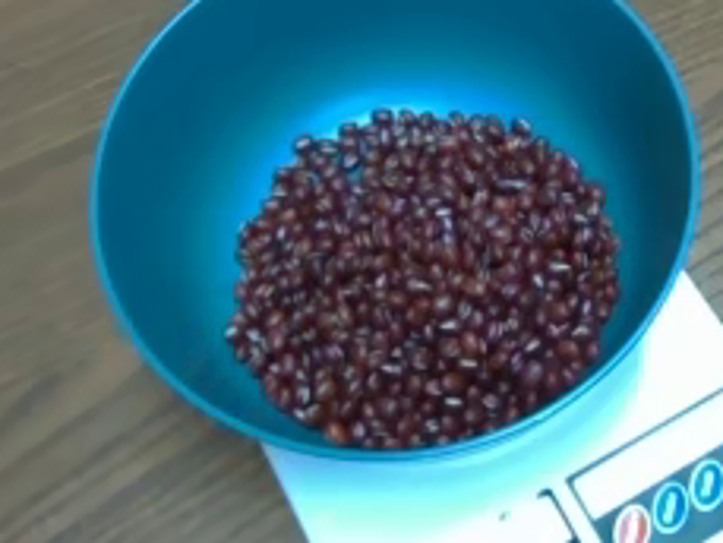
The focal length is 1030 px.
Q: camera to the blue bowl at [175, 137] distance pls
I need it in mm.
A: 325 mm, roughly.
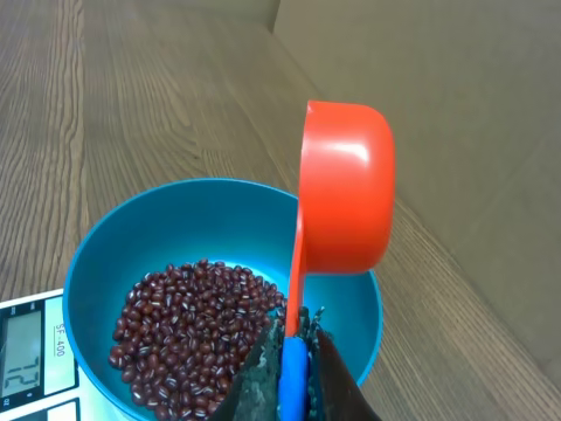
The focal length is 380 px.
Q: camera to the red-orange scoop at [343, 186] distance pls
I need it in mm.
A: 112 mm, roughly.
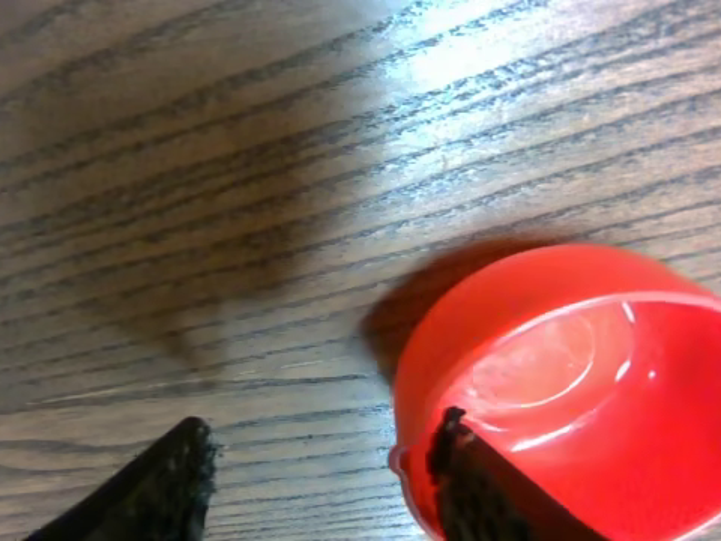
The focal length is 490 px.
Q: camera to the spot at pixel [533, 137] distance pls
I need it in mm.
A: 95 mm, roughly.
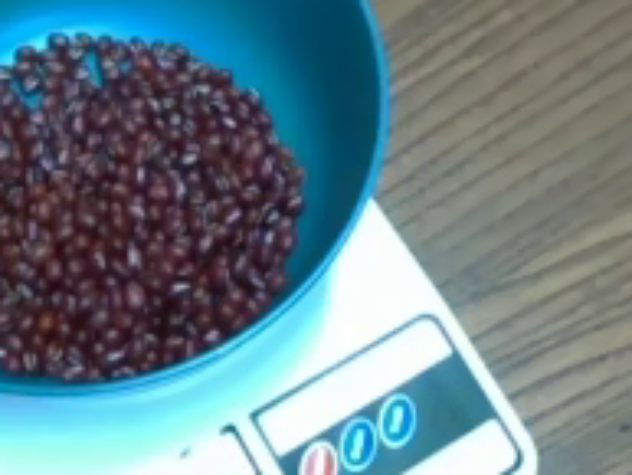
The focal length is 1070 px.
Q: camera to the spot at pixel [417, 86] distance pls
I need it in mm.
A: 403 mm, roughly.
